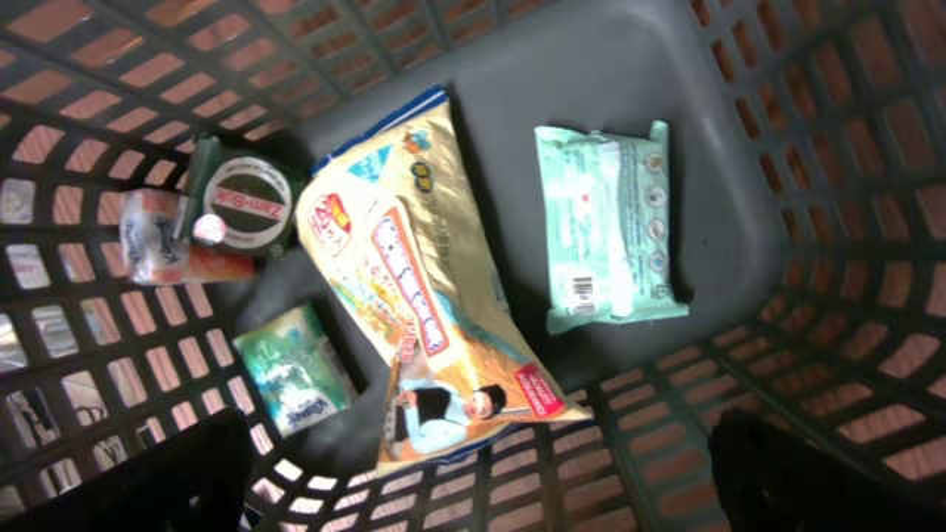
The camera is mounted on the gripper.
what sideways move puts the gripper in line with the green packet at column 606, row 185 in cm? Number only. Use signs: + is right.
7.6
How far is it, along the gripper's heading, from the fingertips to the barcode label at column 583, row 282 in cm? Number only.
18.6
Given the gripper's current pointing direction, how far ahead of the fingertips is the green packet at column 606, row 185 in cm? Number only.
20.1
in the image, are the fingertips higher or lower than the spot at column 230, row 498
higher
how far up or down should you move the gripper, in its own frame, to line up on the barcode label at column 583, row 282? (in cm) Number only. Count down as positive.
6.4
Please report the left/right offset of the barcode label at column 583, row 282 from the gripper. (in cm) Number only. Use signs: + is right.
6.5
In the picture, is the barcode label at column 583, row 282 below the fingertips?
no
